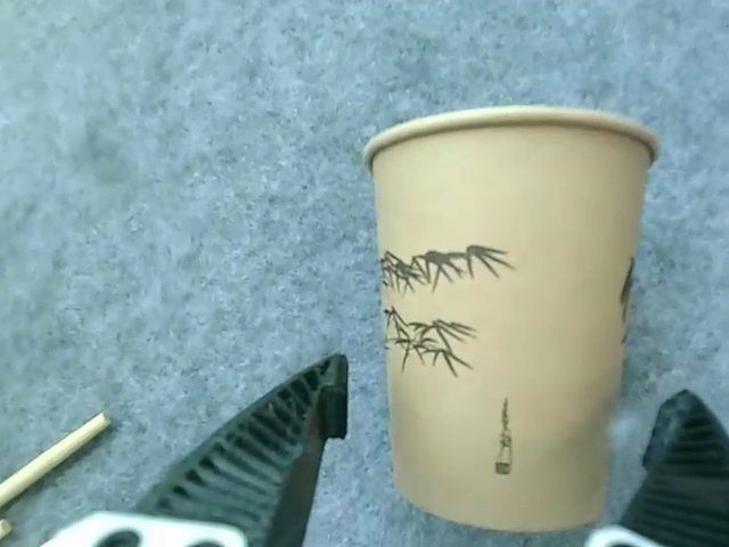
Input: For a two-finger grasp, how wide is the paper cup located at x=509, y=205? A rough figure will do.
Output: roughly 6cm
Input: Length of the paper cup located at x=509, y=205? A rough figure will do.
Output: 9cm, roughly.
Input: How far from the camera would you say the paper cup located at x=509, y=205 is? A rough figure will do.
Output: Its depth is about 10cm.
